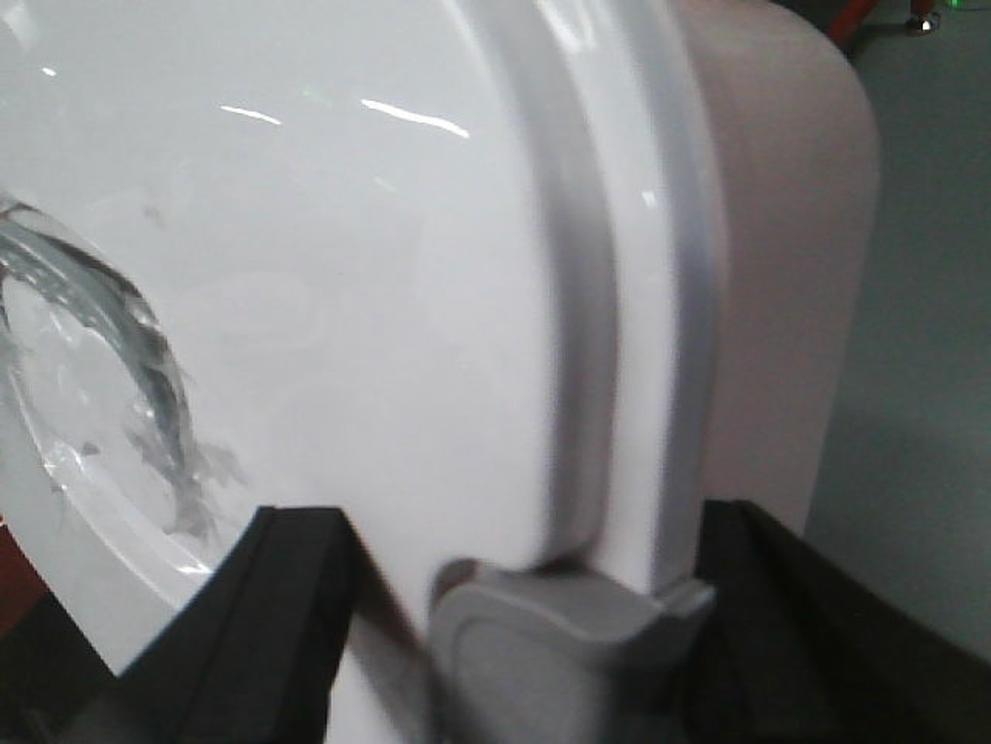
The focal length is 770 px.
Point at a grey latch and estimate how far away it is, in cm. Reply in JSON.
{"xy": [555, 657], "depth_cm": 8.4}
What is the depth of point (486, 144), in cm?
7.9
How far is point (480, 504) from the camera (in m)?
0.093
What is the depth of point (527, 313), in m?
0.082
